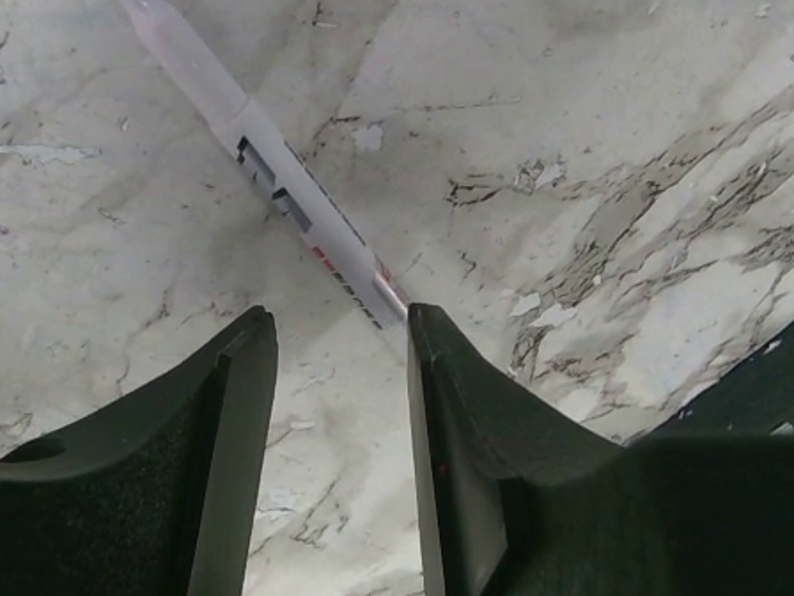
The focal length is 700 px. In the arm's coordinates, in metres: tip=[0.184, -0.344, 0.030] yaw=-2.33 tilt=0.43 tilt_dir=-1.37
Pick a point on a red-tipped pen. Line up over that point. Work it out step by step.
Red-tipped pen: at (245, 125)
Where the gripper would land: (325, 281)
Offset right in the picture ≈ -0.015 m
Offset up in the picture ≈ 0.041 m
Picture right, in the arm's axes = (cos(yaw), sin(yaw)) = (cos(-2.33), sin(-2.33)) = (-0.688, -0.725)
Picture up, in the arm's axes = (-sin(yaw), cos(yaw)) = (0.725, -0.688)
Move = offset right · picture right + offset up · picture up = -0.015 · (-0.688, -0.725) + 0.041 · (0.725, -0.688) = (0.040, -0.017) m
Goal = tip + move = (0.184, -0.344) + (0.040, -0.017) = (0.224, -0.361) m
Distance to move = √(0.040² + (-0.017)²) = 0.043 m
Lined up to begin with (within 0.02 m)? 0.043 ≥ 0.02, so no
